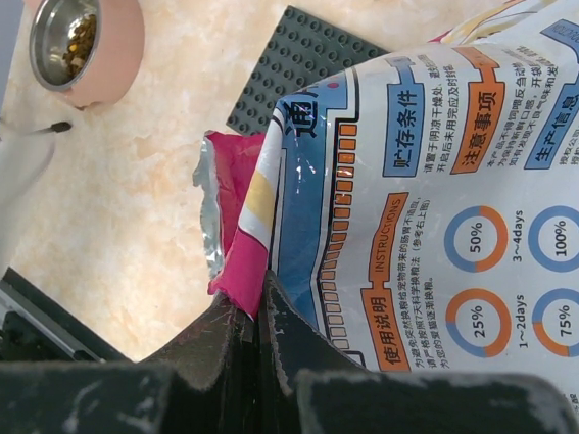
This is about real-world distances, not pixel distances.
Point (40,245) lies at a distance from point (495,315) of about 0.603m.
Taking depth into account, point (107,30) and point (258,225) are 0.458m apart.
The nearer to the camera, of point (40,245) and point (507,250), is point (507,250).
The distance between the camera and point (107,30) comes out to 0.479m.
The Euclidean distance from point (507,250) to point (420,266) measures 0.038m.
